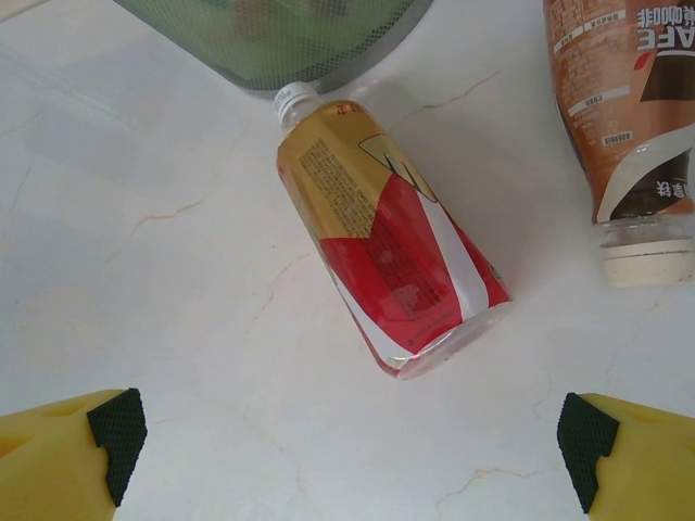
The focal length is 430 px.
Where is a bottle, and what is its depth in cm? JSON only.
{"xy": [420, 292], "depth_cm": 17.7}
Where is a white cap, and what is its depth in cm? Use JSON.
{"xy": [657, 263], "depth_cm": 17.2}
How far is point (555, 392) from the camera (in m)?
0.205
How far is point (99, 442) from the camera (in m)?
0.080
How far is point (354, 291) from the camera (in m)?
0.194
